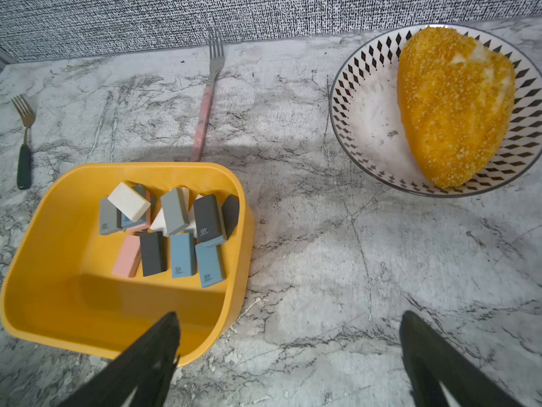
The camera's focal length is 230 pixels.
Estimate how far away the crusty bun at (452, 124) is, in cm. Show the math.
Physical size ≈ 13.5 cm
Endpoints: (448, 187), (460, 34)
Size in pixels = √((460 - 448)² + (187 - 34)²) = 153 px
Distance from the camera = focal length × physical size / size in pixels = 230 × 13.5 / 153 = 20.3 cm
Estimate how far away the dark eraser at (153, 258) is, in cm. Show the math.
Physical size ≈ 4.4 cm
Endpoints: (151, 233), (155, 273)
Size in pixels = √((155 - 151)² + (273 - 233)²) = 40 px
Distance from the camera = focal length × physical size / size in pixels = 230 × 4.4 / 40 = 25.3 cm
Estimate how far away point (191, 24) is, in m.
0.374
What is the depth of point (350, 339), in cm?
21.1
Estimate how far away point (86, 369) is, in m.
0.248
